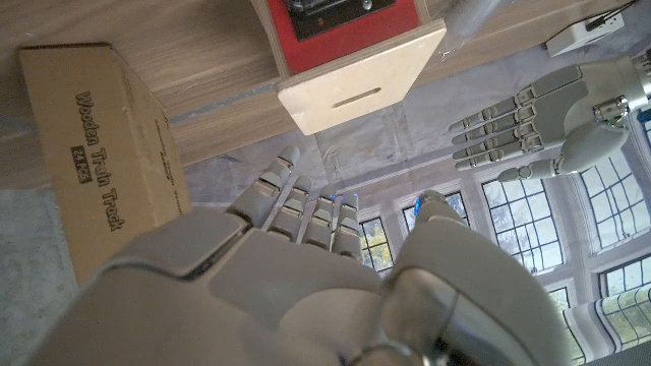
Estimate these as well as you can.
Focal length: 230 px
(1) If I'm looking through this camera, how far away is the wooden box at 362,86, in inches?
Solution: 9.2in.
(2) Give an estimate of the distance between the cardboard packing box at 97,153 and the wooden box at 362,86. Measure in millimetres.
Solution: 254mm.
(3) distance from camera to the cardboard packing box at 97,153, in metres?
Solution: 0.204m.
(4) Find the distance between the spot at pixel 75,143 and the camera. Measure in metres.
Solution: 0.200m.
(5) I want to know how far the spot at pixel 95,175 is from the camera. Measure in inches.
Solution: 7.9in.
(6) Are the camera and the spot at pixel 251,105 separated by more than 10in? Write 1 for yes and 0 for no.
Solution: 1
